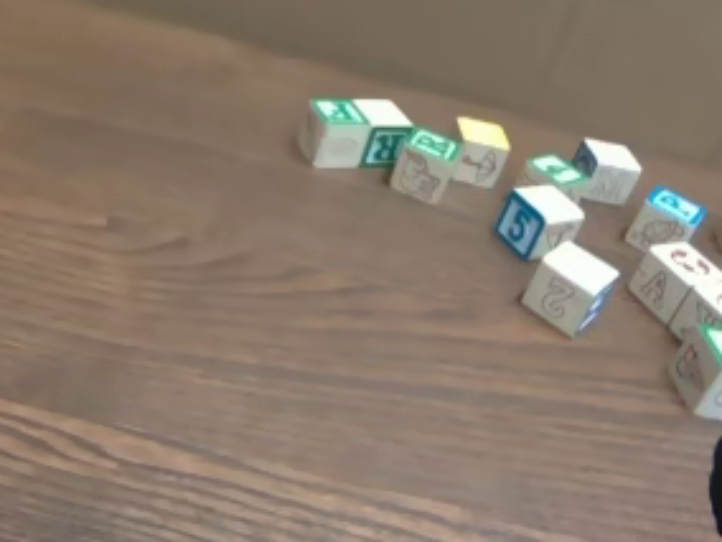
### the cube seen at (570, 286), width
3.5 cm

### Checking: how far is the cube seen at (570, 286) from my camera right now?
39.7 cm

